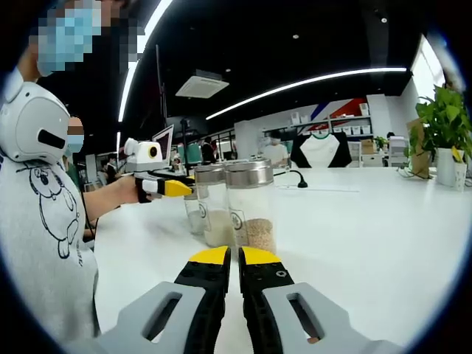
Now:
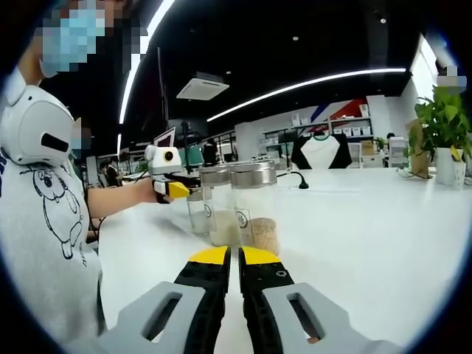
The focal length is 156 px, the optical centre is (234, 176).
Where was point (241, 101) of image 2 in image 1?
[240, 99]
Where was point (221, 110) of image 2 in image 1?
[220, 108]
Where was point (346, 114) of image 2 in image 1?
[346, 113]
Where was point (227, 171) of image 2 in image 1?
[222, 170]
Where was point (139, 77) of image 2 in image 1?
[138, 76]
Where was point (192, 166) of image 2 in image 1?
[191, 164]
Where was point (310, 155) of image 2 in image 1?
[310, 154]
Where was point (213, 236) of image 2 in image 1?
[207, 236]
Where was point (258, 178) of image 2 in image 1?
[254, 178]
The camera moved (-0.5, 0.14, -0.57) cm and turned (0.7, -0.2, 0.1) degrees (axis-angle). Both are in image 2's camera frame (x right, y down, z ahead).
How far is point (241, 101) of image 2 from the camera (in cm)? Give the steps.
In image 1: (240, 99)
Lens distortion: too large to triangulate
Depth by eye ~ 411.3 cm
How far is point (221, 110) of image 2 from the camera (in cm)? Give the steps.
In image 1: (220, 108)
Lens distortion: too large to triangulate
Depth by eye ~ 445.7 cm
